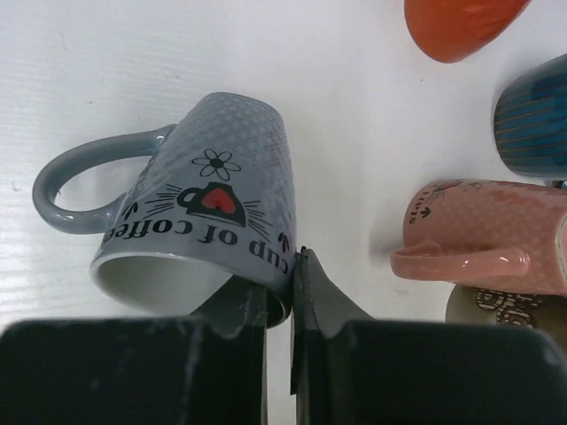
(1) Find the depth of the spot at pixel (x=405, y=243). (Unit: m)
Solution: 0.226
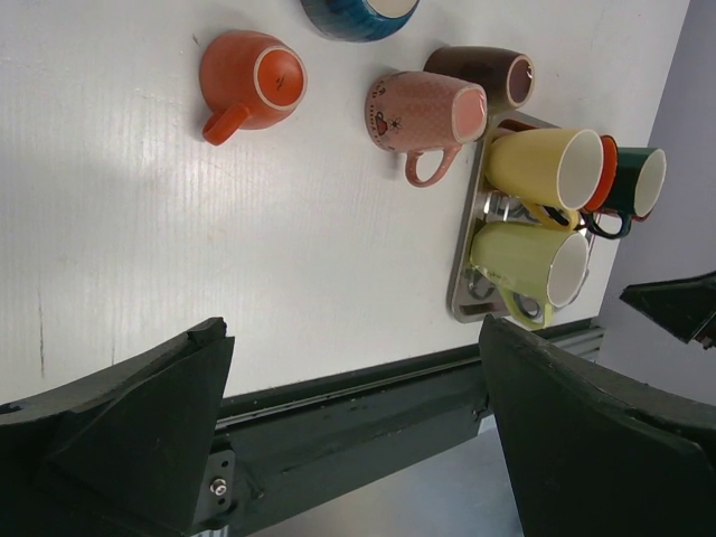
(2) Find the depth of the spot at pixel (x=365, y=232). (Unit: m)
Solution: 0.420
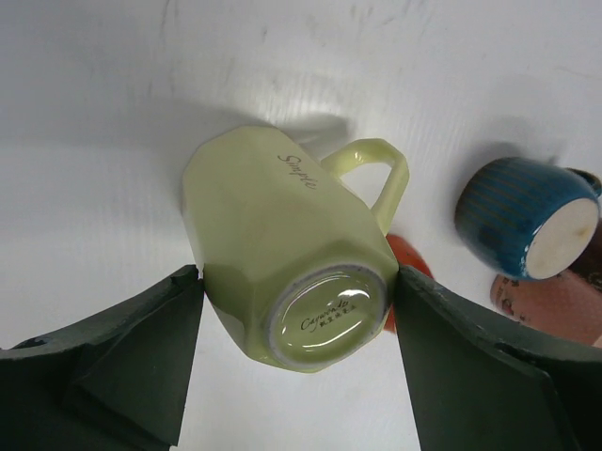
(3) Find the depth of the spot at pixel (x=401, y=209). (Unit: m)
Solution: 0.264
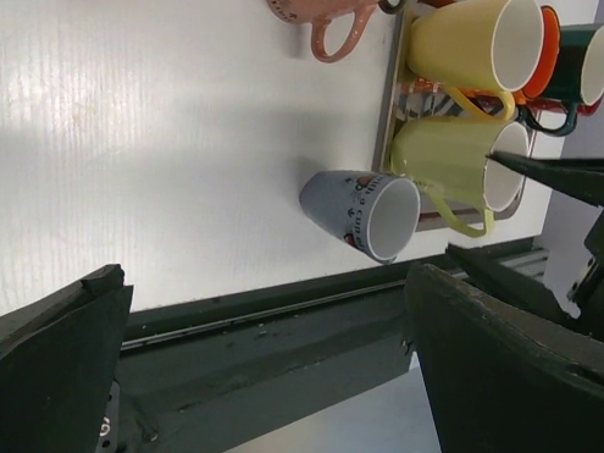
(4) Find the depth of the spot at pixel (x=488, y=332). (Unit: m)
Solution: 0.095
